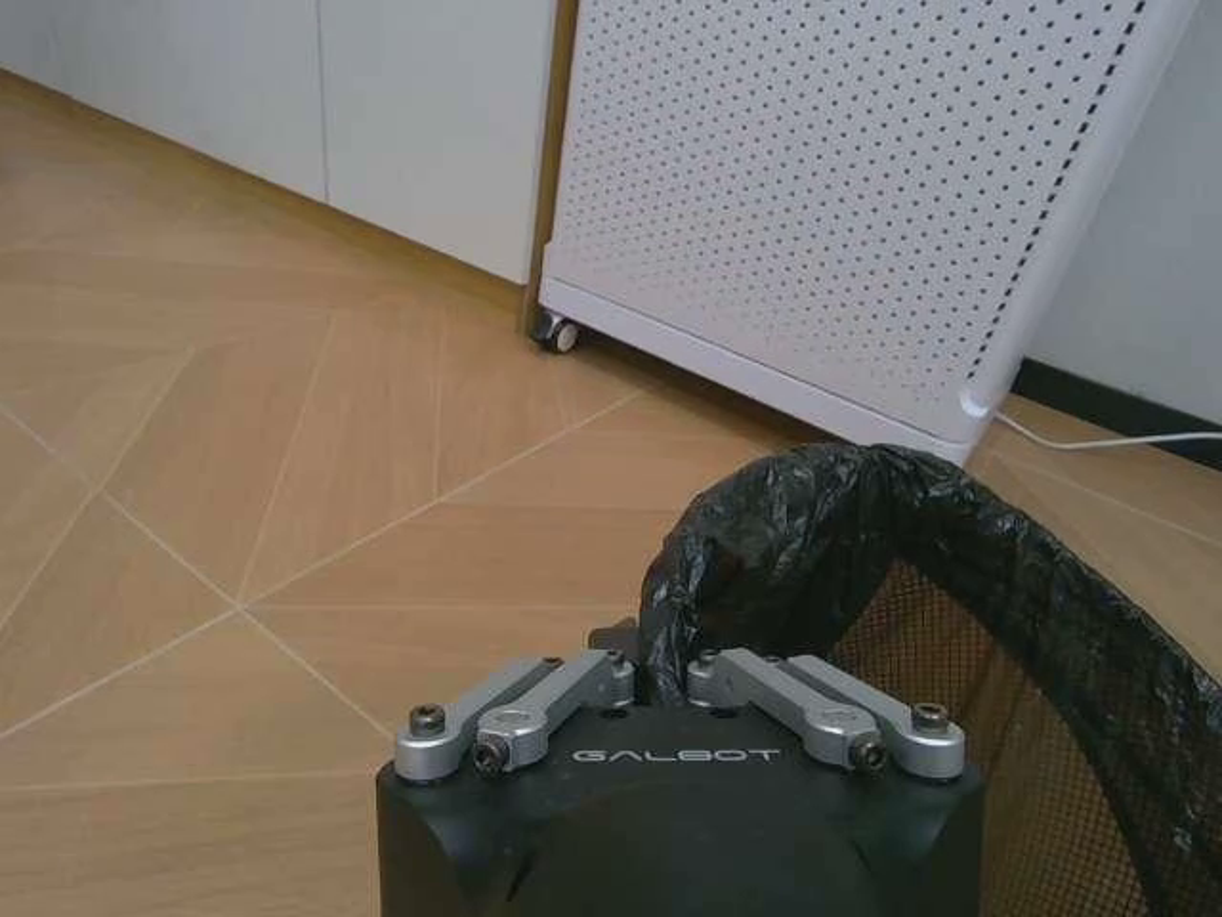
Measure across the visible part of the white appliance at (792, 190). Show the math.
Actual span ≈ 54.4 cm
Opposite edges: (561, 158), (1079, 231)
Span in the image = sqrt((1079 - 561)^2 + (231 - 158)^2) = 523 px
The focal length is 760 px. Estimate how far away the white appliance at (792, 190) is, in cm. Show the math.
Depth = focal length * actual span / span in the image = 760 * 54.4 / 523 = 79.1 cm
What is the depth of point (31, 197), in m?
1.18
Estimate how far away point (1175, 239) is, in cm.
97.2
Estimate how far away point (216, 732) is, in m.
0.46
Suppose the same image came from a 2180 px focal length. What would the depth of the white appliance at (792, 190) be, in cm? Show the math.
Depth = focal length * actual span / span in the image = 2180 * 54.4 / 523 = 226.8 cm
